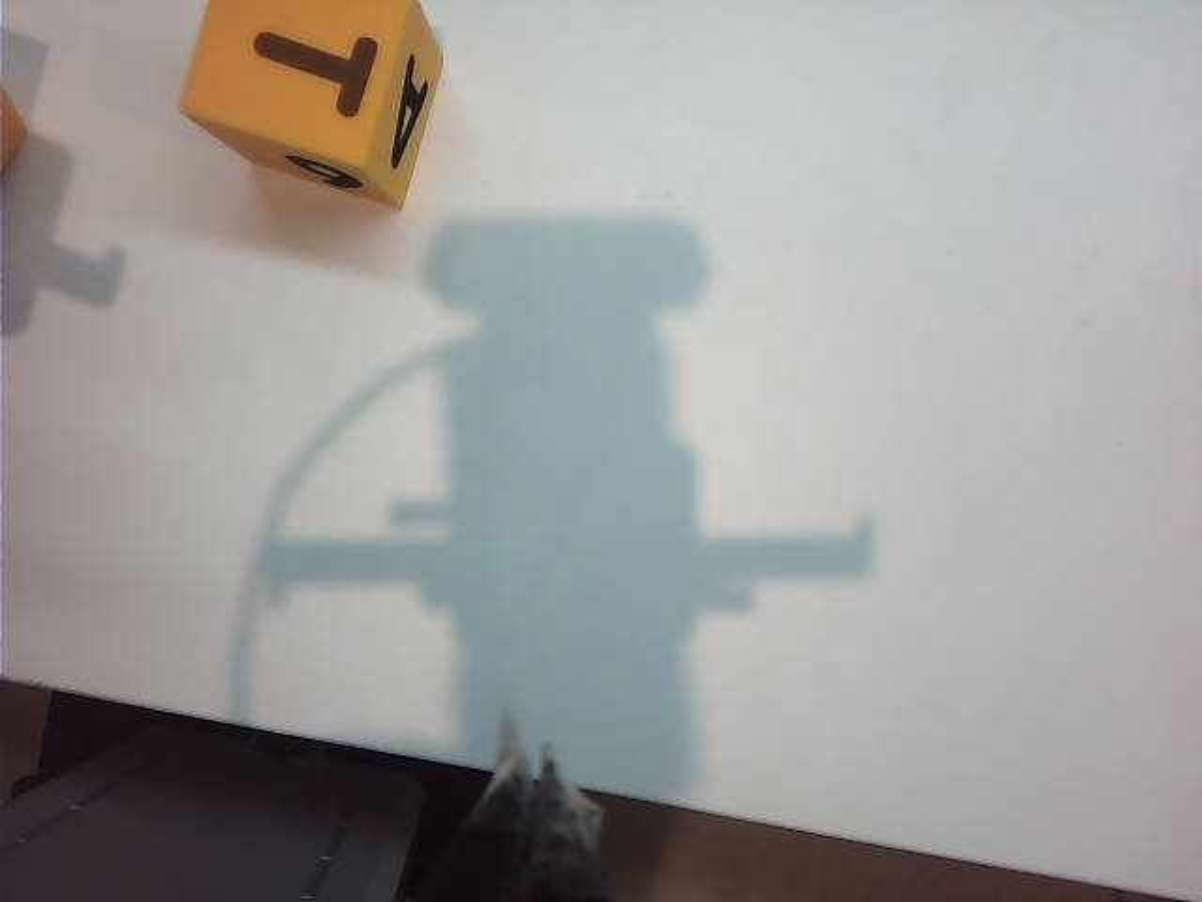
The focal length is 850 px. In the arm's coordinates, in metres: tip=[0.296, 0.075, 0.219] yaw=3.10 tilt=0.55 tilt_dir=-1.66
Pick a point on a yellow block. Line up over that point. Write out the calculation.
Yellow block: at (14, 130)
Going straight down, the gripper lands at: (573, 557)
Offset right in the picture ≈ -0.178 m
Offset up in the picture ≈ 0.133 m
Picture right, in the arm's axes = (cos(yaw), sin(yaw)) = (cos(3.10), sin(3.10)) = (-0.999, 0.042)
Picture up, in the arm's axes = (-sin(yaw), cos(yaw)) = (-0.042, -0.999)
Move = offset right × picture right + offset up × picture up = -0.178 × (-0.999, 0.042) + 0.133 × (-0.042, -0.999) = (0.172, -0.140) m
New position = tip + move = (0.296, 0.075) + (0.172, -0.140) = (0.468, -0.065) m
Length of the move = √(0.172² + (-0.140)²) = 0.222 m
Lined up already (within 0.02 m)? 0.222 ≥ 0.02, so no
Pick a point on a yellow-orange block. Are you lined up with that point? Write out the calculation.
Yellow-orange block: at (314, 89)
Going straight down, the gripper lands at: (573, 557)
Offset right in the picture ≈ -0.069 m
Offset up in the picture ≈ 0.130 m
Picture right, in the arm's axes = (cos(yaw), sin(yaw)) = (cos(3.10), sin(3.10)) = (-0.999, 0.042)
Picture up, in the arm's axes = (-sin(yaw), cos(yaw)) = (-0.042, -0.999)
Move = offset right × picture right + offset up × picture up = -0.069 × (-0.999, 0.042) + 0.130 × (-0.042, -0.999) = (0.063, -0.133) m
New position = tip + move = (0.296, 0.075) + (0.063, -0.133) = (0.359, -0.058) m
Length of the move = √(0.063² + (-0.133)²) = 0.147 m
Lined up (within 0.02 m)? 0.147 ≥ 0.02, so no
